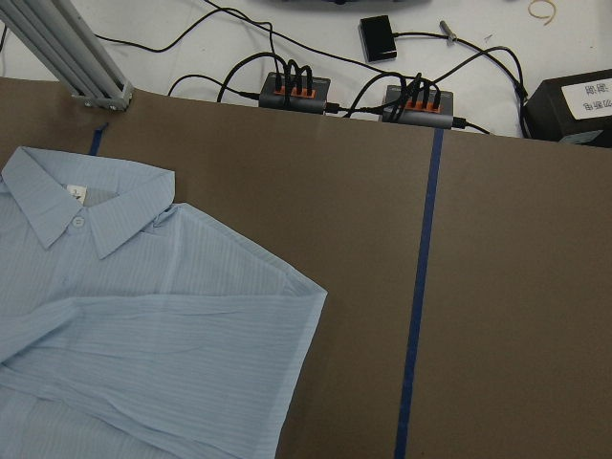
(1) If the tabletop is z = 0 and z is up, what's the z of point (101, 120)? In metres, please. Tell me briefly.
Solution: Its height is 0.000m.
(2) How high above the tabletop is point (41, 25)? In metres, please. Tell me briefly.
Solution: It's 0.143m up.
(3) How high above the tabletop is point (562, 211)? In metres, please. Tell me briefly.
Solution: Its height is 0.000m.
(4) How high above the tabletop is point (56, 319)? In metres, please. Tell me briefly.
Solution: It's 0.019m up.
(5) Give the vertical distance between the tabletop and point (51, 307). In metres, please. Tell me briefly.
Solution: It's 0.021m up.
